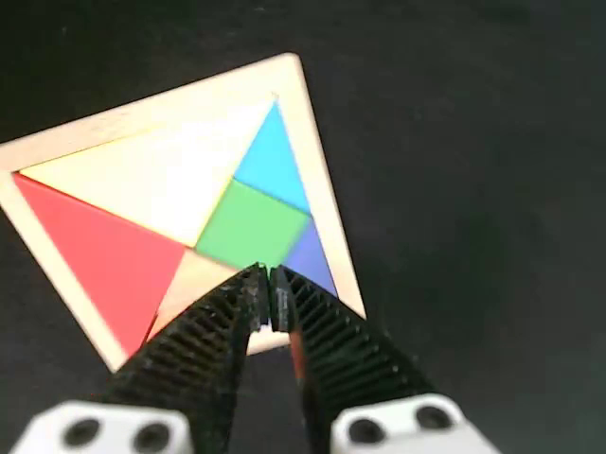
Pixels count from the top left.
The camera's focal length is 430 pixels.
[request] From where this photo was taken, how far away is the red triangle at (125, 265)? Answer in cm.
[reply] 18.8
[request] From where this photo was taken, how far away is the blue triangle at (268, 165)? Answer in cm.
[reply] 18.0
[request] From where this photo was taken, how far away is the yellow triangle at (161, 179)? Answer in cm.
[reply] 17.2
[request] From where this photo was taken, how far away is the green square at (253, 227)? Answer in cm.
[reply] 19.1
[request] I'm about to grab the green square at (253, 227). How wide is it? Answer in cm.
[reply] 3.8
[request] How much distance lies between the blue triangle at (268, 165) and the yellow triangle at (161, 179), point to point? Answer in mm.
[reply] 43
